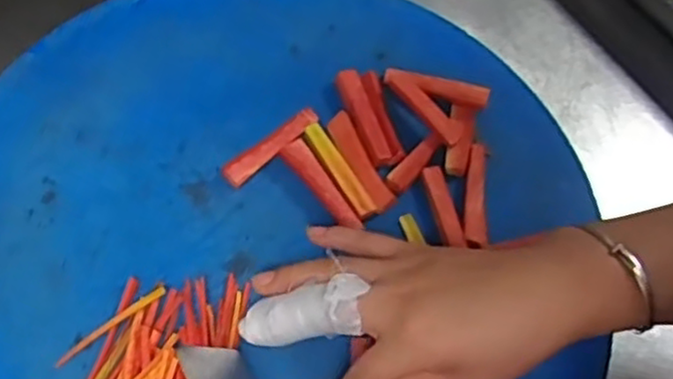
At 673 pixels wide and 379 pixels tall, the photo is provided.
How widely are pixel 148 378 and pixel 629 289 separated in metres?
0.245

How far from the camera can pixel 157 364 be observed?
38.1cm

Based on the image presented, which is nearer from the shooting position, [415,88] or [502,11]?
[415,88]

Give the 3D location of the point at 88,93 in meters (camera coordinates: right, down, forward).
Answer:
(-0.168, -0.065, 0.461)

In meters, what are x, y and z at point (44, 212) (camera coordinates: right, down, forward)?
(-0.182, 0.015, 0.424)

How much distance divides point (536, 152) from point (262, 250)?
0.642 feet

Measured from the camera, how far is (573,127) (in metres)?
0.595

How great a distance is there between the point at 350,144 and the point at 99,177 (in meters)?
0.162

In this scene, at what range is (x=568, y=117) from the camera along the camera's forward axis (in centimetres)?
59.8

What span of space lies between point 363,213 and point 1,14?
396mm

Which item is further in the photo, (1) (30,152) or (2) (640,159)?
(2) (640,159)

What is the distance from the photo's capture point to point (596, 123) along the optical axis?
0.597 meters

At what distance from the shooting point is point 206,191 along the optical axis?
44.2 centimetres

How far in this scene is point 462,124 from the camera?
0.474 m

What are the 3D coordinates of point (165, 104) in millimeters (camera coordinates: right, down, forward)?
(-116, -57, 463)

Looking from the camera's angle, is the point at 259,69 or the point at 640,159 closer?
the point at 259,69

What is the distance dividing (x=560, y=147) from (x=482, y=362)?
0.644 ft

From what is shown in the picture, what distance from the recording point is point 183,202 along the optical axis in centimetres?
43.8

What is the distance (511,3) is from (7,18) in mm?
458

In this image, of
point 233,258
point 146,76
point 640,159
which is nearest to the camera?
point 233,258

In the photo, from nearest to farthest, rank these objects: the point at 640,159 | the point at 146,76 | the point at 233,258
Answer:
1. the point at 233,258
2. the point at 146,76
3. the point at 640,159

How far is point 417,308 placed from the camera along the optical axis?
1.126 feet

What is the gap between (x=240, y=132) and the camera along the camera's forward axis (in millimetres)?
463
